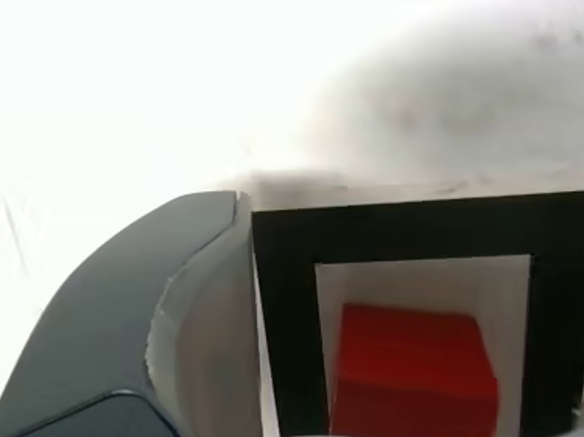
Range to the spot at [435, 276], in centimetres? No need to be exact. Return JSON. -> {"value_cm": 18}
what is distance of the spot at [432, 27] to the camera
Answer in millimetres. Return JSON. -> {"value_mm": 158}
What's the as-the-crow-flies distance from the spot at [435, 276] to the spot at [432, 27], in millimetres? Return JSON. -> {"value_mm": 70}
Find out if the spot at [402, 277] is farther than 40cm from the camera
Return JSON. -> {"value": false}
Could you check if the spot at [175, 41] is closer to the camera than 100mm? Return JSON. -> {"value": false}
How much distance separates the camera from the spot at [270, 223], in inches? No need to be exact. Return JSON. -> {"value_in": 7}
